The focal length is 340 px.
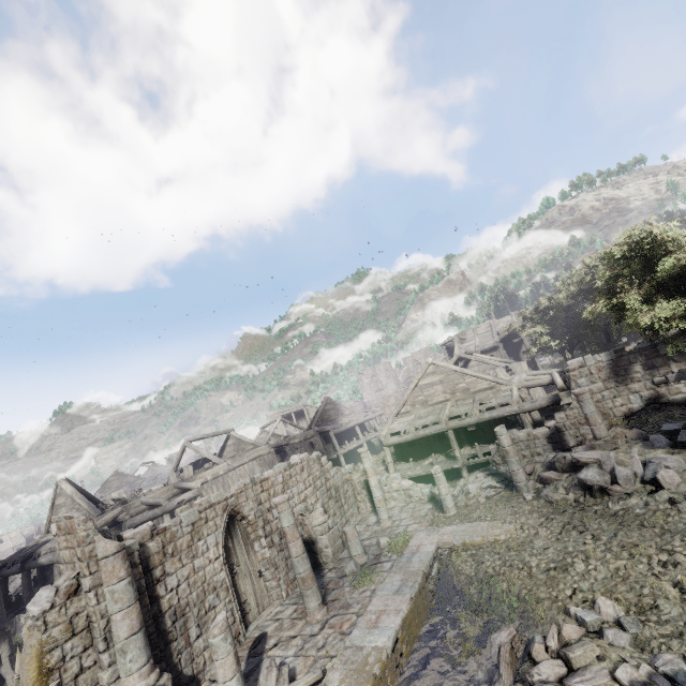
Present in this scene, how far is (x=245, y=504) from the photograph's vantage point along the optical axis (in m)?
13.8

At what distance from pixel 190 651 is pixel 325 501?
857 centimetres

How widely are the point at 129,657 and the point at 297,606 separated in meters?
5.80

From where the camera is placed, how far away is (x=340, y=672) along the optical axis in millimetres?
8234

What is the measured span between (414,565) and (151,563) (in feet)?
27.7

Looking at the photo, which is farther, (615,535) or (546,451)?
(546,451)

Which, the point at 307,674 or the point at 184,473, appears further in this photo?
the point at 184,473

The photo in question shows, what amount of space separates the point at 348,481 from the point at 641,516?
14210 mm

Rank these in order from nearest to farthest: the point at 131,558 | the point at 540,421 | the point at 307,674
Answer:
the point at 307,674 → the point at 131,558 → the point at 540,421

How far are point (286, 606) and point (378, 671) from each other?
605 centimetres

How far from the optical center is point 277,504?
11.9m

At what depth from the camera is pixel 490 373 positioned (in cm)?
2817

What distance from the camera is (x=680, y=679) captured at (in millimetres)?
6031

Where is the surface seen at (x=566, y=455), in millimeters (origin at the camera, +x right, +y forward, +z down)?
(9076, 13930, 4549)

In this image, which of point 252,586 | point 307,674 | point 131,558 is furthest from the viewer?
point 252,586

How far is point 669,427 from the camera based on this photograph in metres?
12.5

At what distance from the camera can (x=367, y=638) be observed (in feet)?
29.8

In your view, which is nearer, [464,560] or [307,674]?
[307,674]

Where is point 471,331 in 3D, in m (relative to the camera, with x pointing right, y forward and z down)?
(16.13, 43.19, -1.42)

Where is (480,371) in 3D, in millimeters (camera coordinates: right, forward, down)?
(14155, 35250, 2919)

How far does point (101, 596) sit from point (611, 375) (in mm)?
20072

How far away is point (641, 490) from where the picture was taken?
10.6 metres

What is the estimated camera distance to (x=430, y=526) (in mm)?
15773
